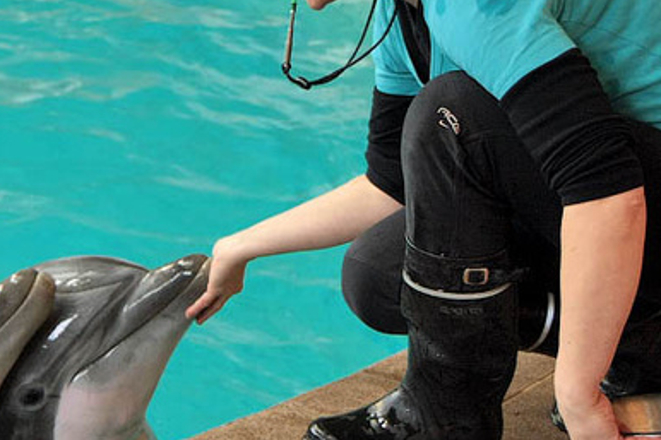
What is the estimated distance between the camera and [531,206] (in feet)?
6.86

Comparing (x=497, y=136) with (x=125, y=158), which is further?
(x=125, y=158)

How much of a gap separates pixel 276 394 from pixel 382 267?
1804mm

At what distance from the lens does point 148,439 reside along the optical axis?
271cm

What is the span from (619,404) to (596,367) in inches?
14.6

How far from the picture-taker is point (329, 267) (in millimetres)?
4703

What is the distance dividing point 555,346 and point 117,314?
78 centimetres

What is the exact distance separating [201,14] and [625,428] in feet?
16.3

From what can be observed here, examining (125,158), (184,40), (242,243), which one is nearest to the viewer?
(242,243)

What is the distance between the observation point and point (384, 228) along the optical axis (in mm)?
2414

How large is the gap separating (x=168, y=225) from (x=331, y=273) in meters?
0.66

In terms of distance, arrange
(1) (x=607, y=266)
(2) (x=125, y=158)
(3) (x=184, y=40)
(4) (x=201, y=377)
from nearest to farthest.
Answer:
1. (1) (x=607, y=266)
2. (4) (x=201, y=377)
3. (2) (x=125, y=158)
4. (3) (x=184, y=40)

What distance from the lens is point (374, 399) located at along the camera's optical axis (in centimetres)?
256

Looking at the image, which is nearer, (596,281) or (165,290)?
(596,281)

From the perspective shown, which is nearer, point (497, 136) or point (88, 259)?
point (497, 136)

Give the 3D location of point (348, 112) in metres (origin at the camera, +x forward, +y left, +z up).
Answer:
(5.84, -0.08, 0.47)

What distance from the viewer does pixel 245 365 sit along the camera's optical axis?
13.7 feet

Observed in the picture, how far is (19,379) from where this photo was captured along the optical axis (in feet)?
8.11

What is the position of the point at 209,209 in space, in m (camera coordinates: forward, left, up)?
(5.00, 0.45, 0.04)

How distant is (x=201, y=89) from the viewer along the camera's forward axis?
5898mm

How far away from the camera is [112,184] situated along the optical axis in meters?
5.12

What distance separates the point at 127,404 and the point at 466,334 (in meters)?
0.70

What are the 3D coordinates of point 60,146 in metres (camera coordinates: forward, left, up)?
(5.32, 1.09, 0.30)
